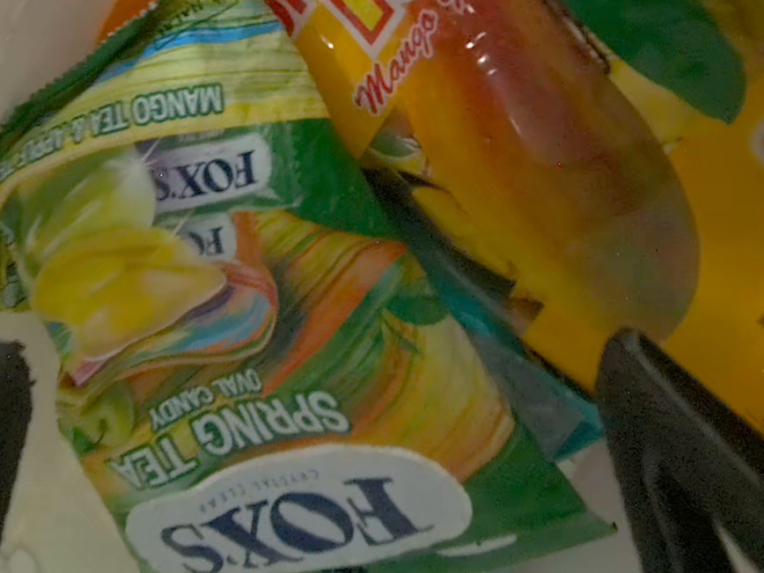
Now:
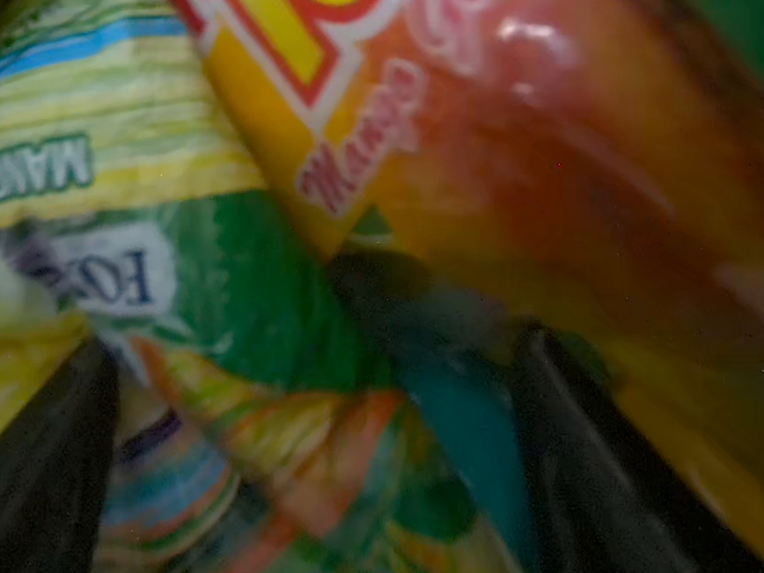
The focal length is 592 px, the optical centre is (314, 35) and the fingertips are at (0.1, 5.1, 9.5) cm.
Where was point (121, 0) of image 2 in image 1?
[238, 14]
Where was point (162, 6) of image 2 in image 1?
[264, 16]
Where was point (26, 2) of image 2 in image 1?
[180, 4]
